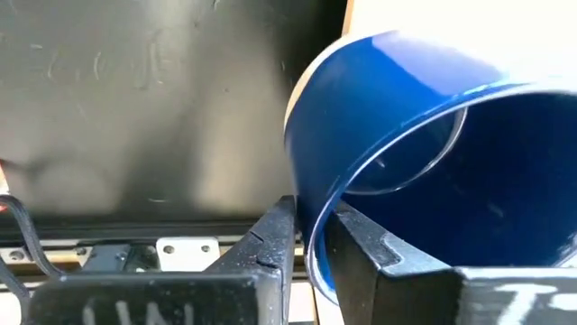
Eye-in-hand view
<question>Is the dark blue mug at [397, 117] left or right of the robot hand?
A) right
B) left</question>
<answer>A)</answer>
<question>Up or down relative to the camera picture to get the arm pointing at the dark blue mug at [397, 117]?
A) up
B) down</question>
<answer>A)</answer>
